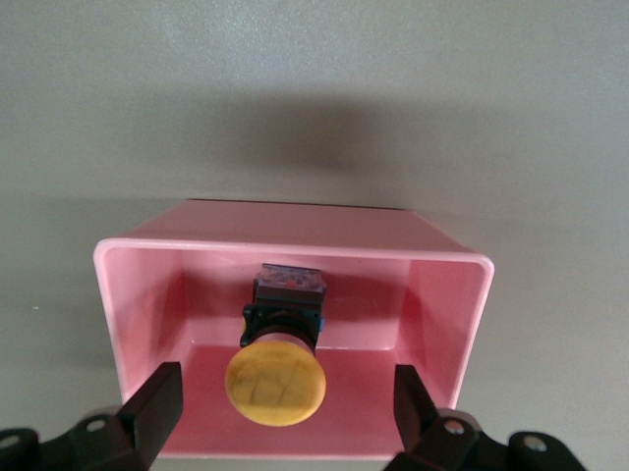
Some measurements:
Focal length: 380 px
1. Depth of the spot at (x=177, y=278) from the viewer? Tell me briefly.
Relative to the camera, the spot at (x=177, y=278) sits at a depth of 0.204 meters.
2. Depth of the yellow button near (x=275, y=385) from the viewer? Tell me briefly.
Relative to the camera, the yellow button near (x=275, y=385) sits at a depth of 0.142 meters.
3. Depth of the pink bin near (x=138, y=285) from the viewer? Tell me briefly.
Relative to the camera, the pink bin near (x=138, y=285) sits at a depth of 0.158 meters.
4. Depth of the spot at (x=289, y=102) from the viewer? Tell me briefly.
Relative to the camera, the spot at (x=289, y=102) sits at a depth of 0.181 meters.
5. Depth of the spot at (x=134, y=129) from the viewer? Tell me briefly.
Relative to the camera, the spot at (x=134, y=129) sits at a depth of 0.183 meters.
6. Depth of the spot at (x=207, y=392) from the viewer? Tell me briefly.
Relative to the camera, the spot at (x=207, y=392) sits at a depth of 0.204 meters.
7. Work out how far the spot at (x=453, y=439) is from the camera's viewpoint. Tell me briefly.
The spot at (x=453, y=439) is at a depth of 0.101 meters.
8. Need depth of the spot at (x=516, y=301) from the camera. Tell me briefly.
From the viewpoint of this photo, the spot at (x=516, y=301) is 0.231 meters away.
